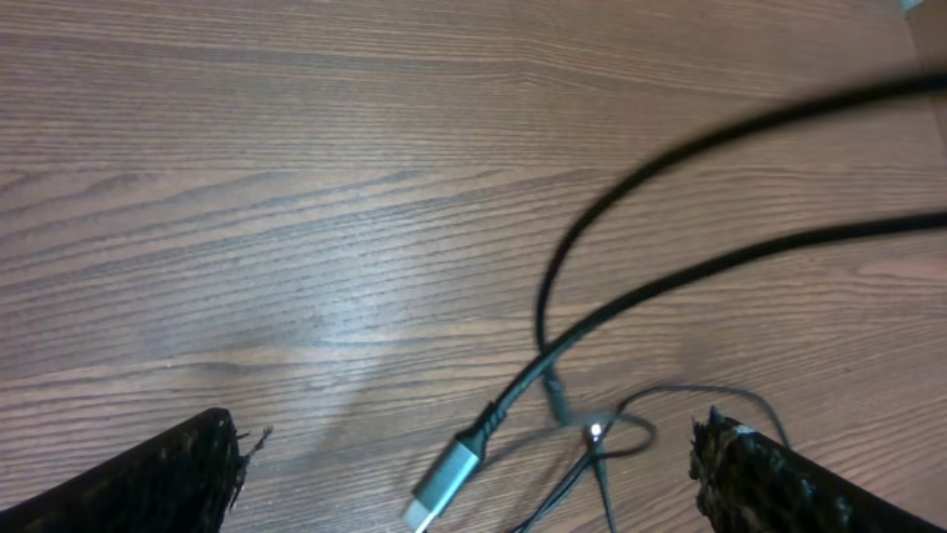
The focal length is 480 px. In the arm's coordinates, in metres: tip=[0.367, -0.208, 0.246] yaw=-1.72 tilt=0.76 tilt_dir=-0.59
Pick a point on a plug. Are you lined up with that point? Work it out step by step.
Plug: at (446, 486)
Going straight down, the gripper lands at: (332, 389)
Offset right in the image ≈ 0.082 m
Offset up in the image ≈ -0.067 m
Image right, in the arm's axes = (cos(yaw), sin(yaw)) = (cos(-1.72), sin(-1.72)) = (-0.149, -0.989)
Image up, in the arm's axes = (-sin(yaw), cos(yaw)) = (0.989, -0.149)
Move = offset right × image right + offset up × image up = 0.082 × (-0.149, -0.989) + (-0.067) × (0.989, -0.149) = (-0.078, -0.071) m
Goal = tip + move = (0.367, -0.208) + (-0.078, -0.071) = (0.289, -0.279) m
Distance to move = √((-0.078)² + (-0.071)²) = 0.105 m
Lined up (within 0.02 m)? 0.105 ≥ 0.02, so no
